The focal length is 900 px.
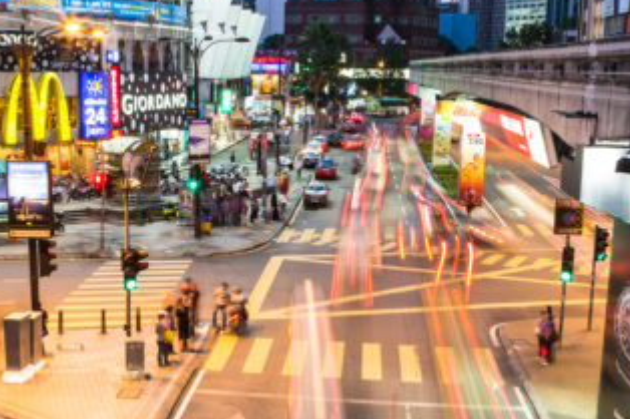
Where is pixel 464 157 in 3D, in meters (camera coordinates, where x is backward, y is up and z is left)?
(-56.48, 3.18, -9.25)

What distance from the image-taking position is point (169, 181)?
6596 cm

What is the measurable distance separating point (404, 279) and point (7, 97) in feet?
105

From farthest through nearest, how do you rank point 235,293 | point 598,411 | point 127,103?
1. point 127,103
2. point 235,293
3. point 598,411

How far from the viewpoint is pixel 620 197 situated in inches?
813

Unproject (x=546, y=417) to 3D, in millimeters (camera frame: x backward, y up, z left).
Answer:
(-22275, -5211, -5748)

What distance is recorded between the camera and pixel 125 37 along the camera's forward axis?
6920 centimetres

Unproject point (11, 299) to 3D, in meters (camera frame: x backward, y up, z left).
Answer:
(-33.14, -3.41, 11.46)

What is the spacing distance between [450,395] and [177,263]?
19625mm

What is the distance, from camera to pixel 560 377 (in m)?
25.6

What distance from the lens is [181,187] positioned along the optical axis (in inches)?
2481

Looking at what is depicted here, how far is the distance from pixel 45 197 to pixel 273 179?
1170 inches

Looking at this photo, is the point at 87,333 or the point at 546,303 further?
the point at 546,303

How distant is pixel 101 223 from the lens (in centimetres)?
4804

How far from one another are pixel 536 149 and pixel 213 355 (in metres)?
16.8

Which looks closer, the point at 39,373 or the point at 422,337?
the point at 39,373

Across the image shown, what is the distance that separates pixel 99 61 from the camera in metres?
63.1

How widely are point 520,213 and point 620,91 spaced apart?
3494 cm

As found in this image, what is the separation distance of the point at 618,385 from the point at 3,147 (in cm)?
4974

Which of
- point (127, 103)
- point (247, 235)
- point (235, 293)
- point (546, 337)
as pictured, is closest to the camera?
point (546, 337)

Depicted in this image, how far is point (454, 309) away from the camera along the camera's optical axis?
33.5 metres

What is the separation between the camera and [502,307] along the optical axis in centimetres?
3413
